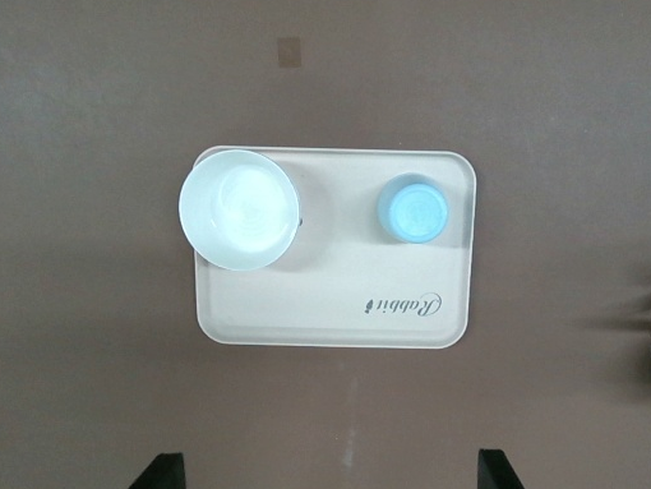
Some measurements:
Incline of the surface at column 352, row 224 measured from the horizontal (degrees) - 0°
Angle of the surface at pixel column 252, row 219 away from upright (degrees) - 88°
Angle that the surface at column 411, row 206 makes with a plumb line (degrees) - 88°
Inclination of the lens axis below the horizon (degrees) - 82°
